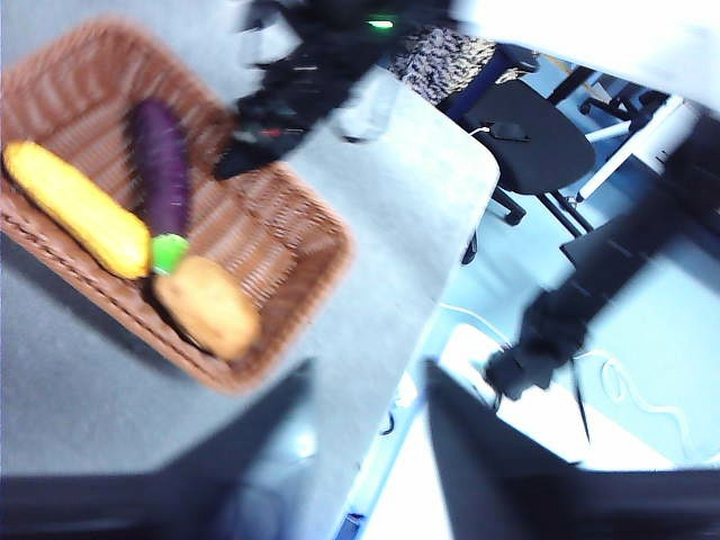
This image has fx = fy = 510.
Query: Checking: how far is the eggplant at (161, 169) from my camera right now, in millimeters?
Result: 477 mm
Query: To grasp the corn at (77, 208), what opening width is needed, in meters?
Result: 0.04 m
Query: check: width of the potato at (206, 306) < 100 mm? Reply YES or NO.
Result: YES
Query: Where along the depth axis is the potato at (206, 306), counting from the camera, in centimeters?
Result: 45 cm
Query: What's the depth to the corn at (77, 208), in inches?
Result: 17 in
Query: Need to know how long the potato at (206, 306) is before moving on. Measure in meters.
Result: 0.10 m
